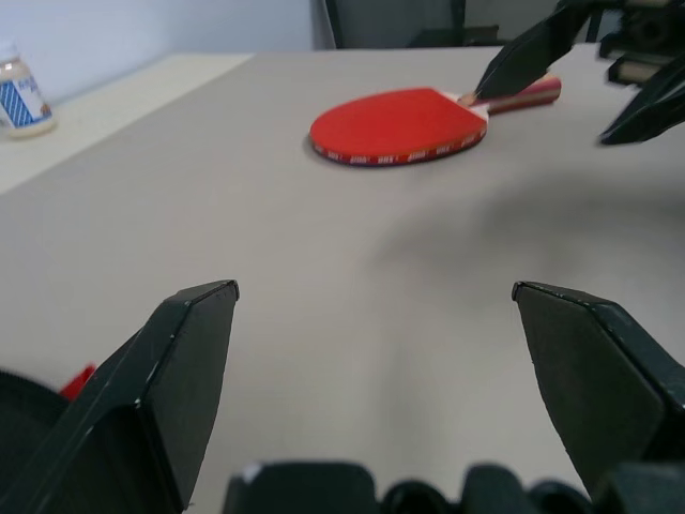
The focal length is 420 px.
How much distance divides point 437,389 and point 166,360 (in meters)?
0.14

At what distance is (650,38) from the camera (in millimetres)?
200

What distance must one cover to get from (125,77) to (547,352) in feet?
2.78

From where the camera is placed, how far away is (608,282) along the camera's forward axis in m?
0.22

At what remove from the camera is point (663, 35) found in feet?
0.64

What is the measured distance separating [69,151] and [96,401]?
524 millimetres

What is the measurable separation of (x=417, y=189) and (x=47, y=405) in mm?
261

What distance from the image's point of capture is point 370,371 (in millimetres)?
194

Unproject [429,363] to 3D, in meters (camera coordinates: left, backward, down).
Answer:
(-0.040, -0.194, 0.048)

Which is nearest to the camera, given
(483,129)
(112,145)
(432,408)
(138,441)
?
(138,441)

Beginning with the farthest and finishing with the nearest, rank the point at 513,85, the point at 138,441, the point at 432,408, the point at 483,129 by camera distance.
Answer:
the point at 483,129 → the point at 513,85 → the point at 432,408 → the point at 138,441

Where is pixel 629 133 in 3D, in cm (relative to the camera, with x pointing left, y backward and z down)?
(-11.2, -16.2, -4.9)

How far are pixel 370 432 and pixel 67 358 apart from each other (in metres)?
0.16

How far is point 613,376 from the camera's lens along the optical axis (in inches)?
2.64

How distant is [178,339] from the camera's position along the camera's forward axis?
0.07 metres

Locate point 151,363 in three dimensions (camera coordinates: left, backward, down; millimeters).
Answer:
(28, -63, 16)

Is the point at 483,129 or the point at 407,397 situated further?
the point at 483,129

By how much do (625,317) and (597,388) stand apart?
0.01 m

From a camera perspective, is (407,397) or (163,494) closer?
(163,494)

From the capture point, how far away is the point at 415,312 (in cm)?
21.9

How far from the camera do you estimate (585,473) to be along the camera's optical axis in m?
0.07

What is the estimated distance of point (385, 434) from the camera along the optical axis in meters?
0.17

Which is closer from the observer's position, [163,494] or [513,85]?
[163,494]
